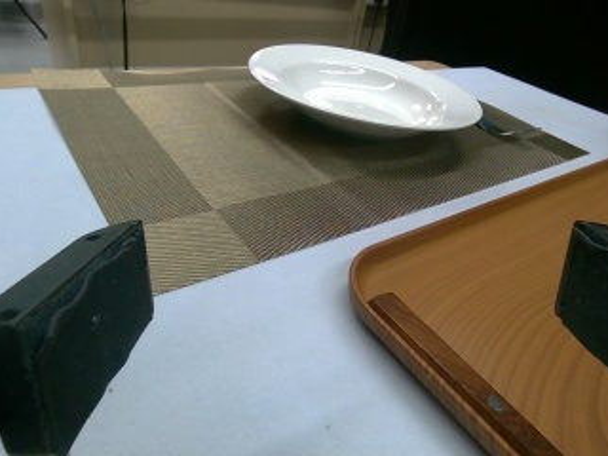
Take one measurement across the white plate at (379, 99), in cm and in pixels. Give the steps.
Real span ≈ 19.6 cm
Opposite edges: (250, 65), (473, 121)
Span in the image = √((473 − 250)² + (121 − 65)²) = 230 px
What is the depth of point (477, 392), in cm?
15.0
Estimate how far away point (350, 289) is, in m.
0.19
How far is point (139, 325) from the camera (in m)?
0.09
